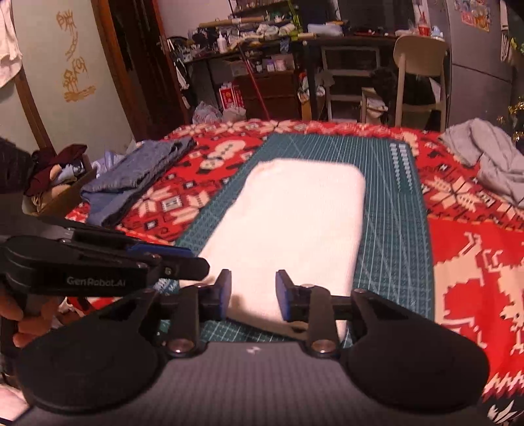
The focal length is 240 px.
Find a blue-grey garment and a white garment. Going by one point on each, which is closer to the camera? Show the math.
Blue-grey garment: at (111, 194), depth ≈ 41.2 cm
White garment: at (295, 216), depth ≈ 23.3 cm
Compare the depths: 23.3 < 41.2
Closer: white garment
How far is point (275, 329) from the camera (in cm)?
16.6
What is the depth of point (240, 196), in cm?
27.0
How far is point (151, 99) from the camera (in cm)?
242.0
